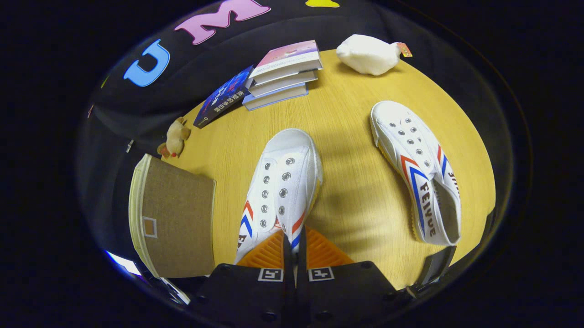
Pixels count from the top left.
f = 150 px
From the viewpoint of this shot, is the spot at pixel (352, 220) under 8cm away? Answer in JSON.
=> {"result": false}
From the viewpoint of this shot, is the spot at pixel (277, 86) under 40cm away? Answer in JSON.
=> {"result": true}
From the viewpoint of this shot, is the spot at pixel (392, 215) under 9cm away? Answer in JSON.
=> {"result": false}
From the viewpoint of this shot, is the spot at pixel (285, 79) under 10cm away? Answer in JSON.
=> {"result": false}
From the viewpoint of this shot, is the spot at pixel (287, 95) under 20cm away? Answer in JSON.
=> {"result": false}
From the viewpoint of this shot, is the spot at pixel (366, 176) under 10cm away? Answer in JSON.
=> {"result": false}
